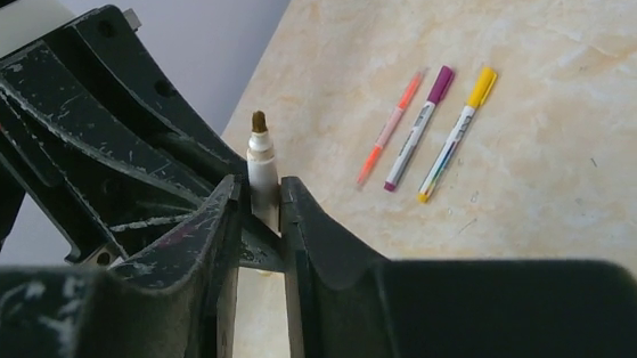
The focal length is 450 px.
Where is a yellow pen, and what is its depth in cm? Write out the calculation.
Location: (481, 90)
Edge pixels: (422, 202), (491, 70)
Span in the image = sqrt((491 - 422)**2 + (202 - 70)**2) = 149 px
True span ~ 13.9 cm
Depth = focal length * true span / span in the image = 450 * 13.9 / 149 = 42.0 cm
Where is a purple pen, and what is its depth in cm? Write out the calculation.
Location: (446, 76)
Edge pixels: (389, 191), (449, 68)
Span in the image = sqrt((449 - 389)**2 + (191 - 68)**2) = 137 px
True span ~ 13.9 cm
Depth = focal length * true span / span in the image = 450 * 13.9 / 137 = 45.7 cm
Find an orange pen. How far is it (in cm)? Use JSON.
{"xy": [390, 127], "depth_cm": 48.8}
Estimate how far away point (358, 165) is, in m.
0.50
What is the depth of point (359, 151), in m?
0.51
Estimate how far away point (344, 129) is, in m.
0.55
